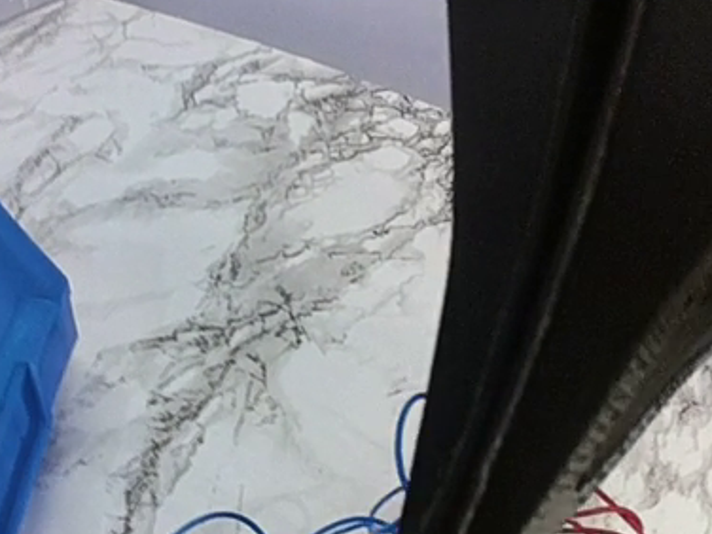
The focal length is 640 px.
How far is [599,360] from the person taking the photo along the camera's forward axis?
52 millimetres

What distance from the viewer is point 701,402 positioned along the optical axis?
0.978 ft

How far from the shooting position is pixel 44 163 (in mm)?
342

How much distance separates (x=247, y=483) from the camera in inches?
8.97

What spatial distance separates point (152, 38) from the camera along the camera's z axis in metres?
0.481

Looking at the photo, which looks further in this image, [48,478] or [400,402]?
[400,402]

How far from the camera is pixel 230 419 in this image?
0.247 meters

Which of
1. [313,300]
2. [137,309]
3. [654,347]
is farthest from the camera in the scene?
[313,300]

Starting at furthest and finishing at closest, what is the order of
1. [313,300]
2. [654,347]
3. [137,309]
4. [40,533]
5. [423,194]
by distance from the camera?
[423,194] > [313,300] > [137,309] > [40,533] > [654,347]

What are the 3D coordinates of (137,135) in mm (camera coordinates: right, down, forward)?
(-136, -83, 377)

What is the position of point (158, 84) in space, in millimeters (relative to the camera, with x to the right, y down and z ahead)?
(-139, -130, 426)

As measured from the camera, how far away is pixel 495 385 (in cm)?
6.0

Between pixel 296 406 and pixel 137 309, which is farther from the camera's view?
pixel 137 309

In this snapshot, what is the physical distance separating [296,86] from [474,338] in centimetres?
42.1

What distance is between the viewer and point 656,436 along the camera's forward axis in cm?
27.7

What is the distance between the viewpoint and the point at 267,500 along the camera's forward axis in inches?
8.83

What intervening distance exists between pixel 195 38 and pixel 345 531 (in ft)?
1.351

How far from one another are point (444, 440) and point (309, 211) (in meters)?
0.294

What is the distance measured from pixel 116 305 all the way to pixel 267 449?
0.327ft

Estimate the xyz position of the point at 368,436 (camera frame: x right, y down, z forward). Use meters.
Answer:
(0.005, 0.069, 0.253)

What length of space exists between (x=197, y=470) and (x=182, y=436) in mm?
17

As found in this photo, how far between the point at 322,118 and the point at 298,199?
0.094m

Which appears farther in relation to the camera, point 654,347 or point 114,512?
point 114,512
